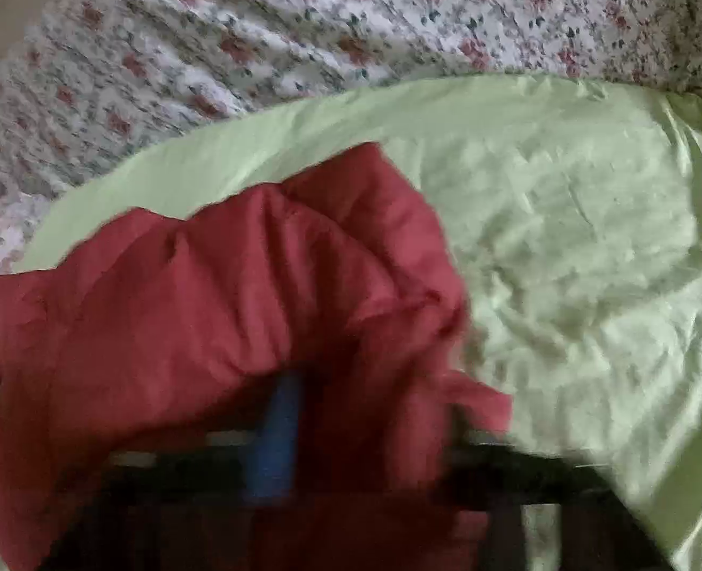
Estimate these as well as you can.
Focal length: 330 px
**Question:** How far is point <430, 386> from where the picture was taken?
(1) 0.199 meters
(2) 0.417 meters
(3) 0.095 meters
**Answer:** 3

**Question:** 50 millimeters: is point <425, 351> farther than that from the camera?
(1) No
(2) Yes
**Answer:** 2

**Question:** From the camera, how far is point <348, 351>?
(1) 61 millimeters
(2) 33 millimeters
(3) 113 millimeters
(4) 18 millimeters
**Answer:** 3

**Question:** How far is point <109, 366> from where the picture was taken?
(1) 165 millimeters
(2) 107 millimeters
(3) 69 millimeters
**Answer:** 2

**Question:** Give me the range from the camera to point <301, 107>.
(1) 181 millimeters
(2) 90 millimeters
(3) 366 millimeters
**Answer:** 3

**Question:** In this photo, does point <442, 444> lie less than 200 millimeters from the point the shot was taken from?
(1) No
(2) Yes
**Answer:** 2

